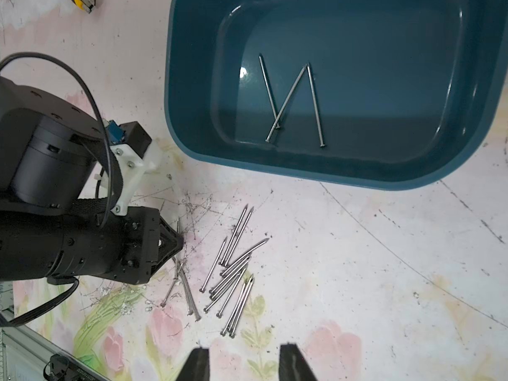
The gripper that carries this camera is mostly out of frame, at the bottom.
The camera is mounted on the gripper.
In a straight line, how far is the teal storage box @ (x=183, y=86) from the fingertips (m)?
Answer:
0.243
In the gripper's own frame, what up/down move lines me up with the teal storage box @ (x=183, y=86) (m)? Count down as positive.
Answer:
-0.059
